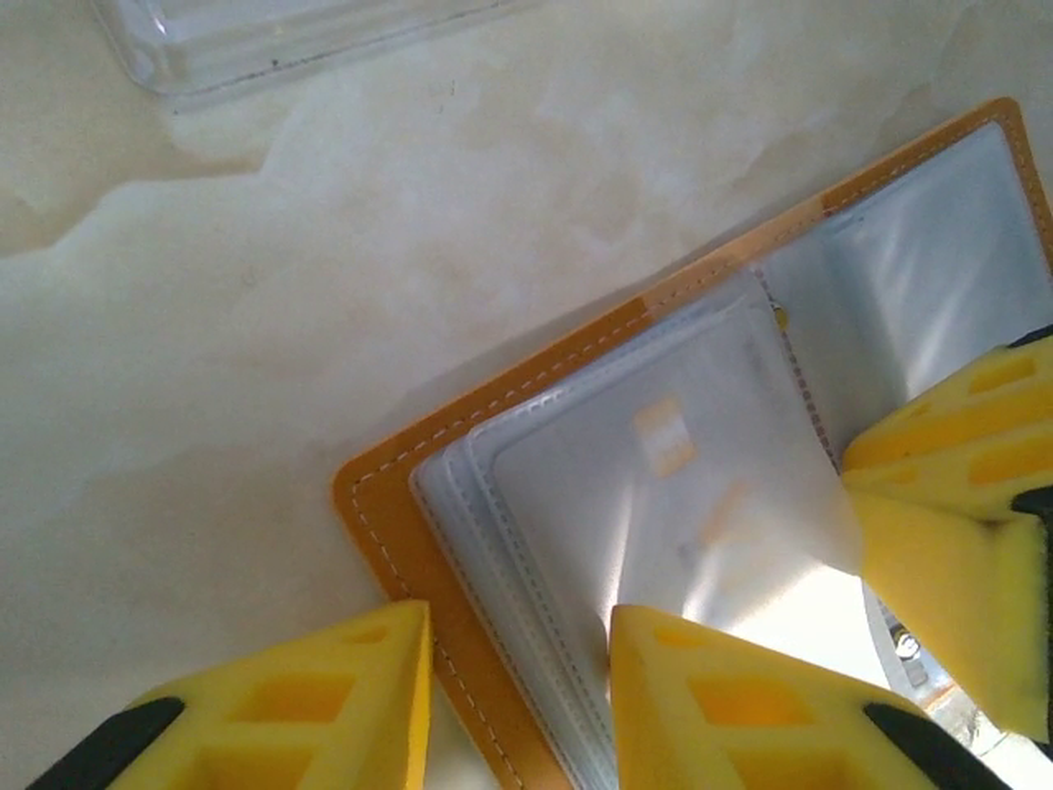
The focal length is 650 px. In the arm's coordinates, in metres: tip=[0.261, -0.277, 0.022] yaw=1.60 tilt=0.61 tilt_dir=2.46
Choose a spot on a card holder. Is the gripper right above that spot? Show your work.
Card holder: pixel (371, 511)
Going straight down, the gripper lands at: (507, 625)
Gap right in the picture ≈ -0.020 m
Gap up in the picture ≈ 0.019 m
Picture right, in the arm's axes = (cos(yaw), sin(yaw)) = (cos(1.60), sin(1.60)) = (-0.029, 1.000)
Picture up, in the arm's axes = (-sin(yaw), cos(yaw)) = (-1.000, -0.029)
Move = gap right × picture right + gap up × picture up = -0.020 × (-0.029, 1.000) + 0.019 × (-1.000, -0.029) = (-0.018, -0.021) m
Target = tip + move = (0.261, -0.277) + (-0.018, -0.021) = (0.243, -0.298) m
Length of the move = √((-0.018)² + (-0.021)²) = 0.028 m
Lined up (within 0.02 m)? 0.028 ≥ 0.02, so no
